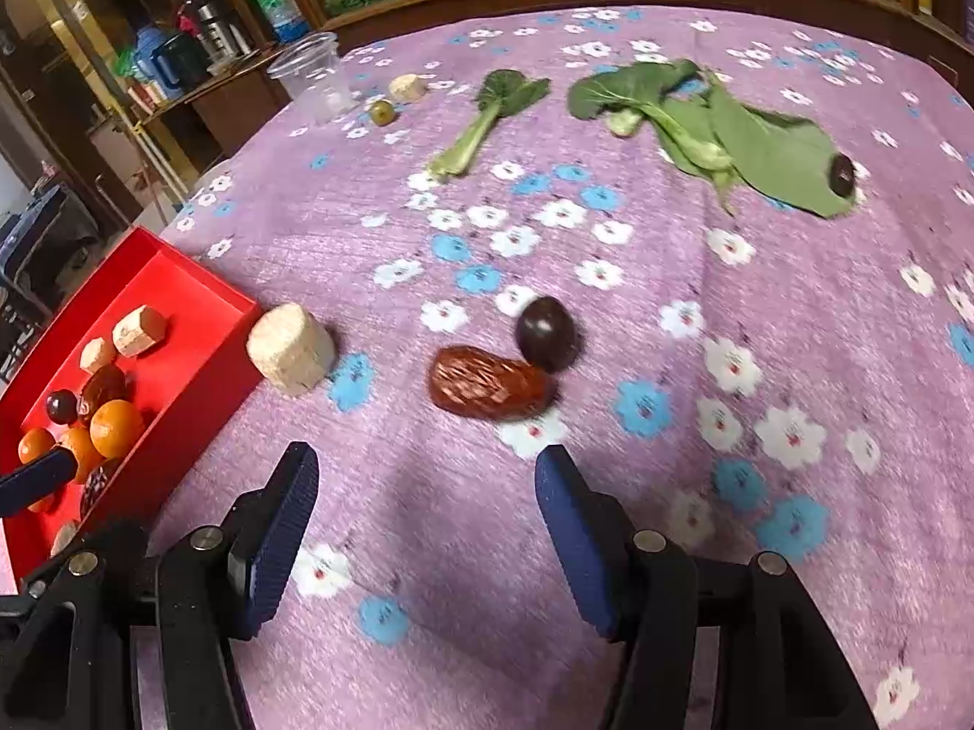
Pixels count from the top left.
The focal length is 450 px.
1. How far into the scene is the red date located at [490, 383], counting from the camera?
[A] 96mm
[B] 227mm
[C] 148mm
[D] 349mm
C
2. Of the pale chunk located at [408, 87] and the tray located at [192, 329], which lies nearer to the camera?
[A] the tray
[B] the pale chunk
A
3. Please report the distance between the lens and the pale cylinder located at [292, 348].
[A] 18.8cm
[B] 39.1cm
A
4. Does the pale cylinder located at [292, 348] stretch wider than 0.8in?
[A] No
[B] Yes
B
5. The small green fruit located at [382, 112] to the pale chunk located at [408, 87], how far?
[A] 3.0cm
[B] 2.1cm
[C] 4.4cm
C
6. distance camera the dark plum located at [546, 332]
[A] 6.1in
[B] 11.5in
A
